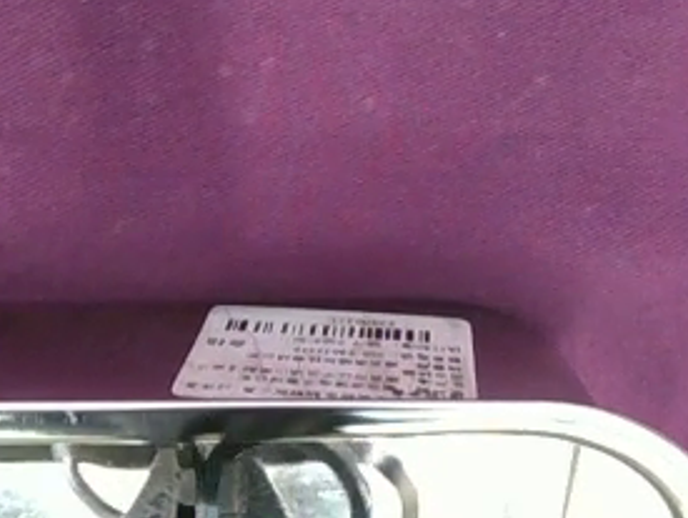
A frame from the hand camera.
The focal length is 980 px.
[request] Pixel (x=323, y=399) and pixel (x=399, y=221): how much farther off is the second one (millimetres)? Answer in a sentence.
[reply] The depth of pixel (x=399, y=221) exceeds that of pixel (x=323, y=399) by 29 mm.
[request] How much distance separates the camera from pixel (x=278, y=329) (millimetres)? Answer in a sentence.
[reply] In camera coordinates, pixel (x=278, y=329) has a depth of 144 mm.
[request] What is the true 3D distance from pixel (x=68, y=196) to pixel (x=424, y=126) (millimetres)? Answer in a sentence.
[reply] Measured in 3D, the distance from pixel (x=68, y=196) to pixel (x=424, y=126) is 53 mm.
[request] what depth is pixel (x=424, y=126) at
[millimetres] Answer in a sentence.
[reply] The picture puts pixel (x=424, y=126) at a depth of 146 mm.
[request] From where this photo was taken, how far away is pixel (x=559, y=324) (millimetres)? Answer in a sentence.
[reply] The depth of pixel (x=559, y=324) is 160 mm.
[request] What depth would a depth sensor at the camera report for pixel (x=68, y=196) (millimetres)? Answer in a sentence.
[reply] From the lens, pixel (x=68, y=196) is about 145 mm away.
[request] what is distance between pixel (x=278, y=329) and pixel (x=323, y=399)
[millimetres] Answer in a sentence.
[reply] Measured point to point, pixel (x=278, y=329) and pixel (x=323, y=399) are 24 mm apart.
